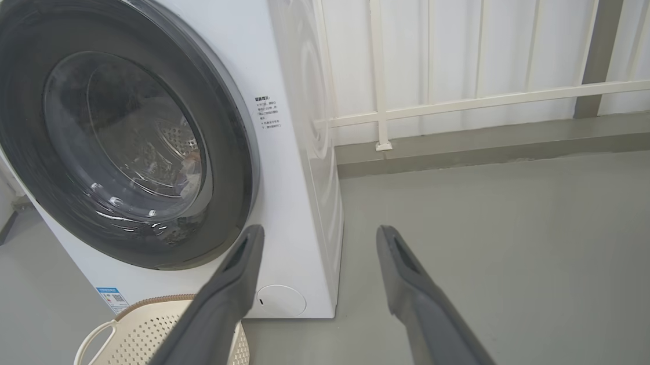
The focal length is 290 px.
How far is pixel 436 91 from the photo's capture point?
3.914 feet

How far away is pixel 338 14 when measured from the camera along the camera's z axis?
41.25 inches

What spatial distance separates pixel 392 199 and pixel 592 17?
99.4cm

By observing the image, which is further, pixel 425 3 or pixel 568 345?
pixel 425 3

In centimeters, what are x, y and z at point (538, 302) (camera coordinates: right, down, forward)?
(43.6, 24.5, 58.8)

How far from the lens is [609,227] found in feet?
2.442

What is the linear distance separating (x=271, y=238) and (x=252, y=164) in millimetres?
166

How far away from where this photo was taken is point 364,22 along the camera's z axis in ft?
3.480

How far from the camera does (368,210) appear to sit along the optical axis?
1.013m

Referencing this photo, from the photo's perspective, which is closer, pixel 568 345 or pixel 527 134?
pixel 568 345

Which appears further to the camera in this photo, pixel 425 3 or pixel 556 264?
pixel 425 3

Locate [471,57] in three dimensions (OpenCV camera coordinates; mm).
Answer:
(563, -486, 1126)

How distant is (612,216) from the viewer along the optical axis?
77.7 centimetres

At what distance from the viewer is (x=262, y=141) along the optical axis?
16.88 inches

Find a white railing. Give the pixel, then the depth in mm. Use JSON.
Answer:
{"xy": [491, 98], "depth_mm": 1160}

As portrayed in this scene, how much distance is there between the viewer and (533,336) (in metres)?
0.528

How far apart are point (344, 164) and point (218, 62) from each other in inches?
33.44

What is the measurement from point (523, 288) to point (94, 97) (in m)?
0.944
